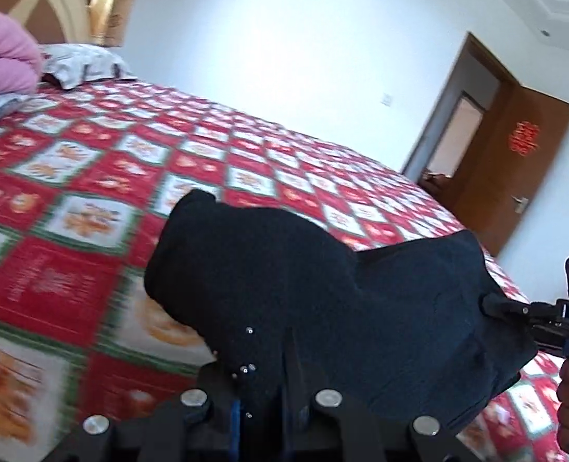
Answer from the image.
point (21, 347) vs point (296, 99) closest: Point (21, 347).
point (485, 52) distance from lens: 216 centimeters.
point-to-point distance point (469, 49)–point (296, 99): 181 centimeters.
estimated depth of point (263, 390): 10 centimeters.
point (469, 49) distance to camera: 226 centimeters.
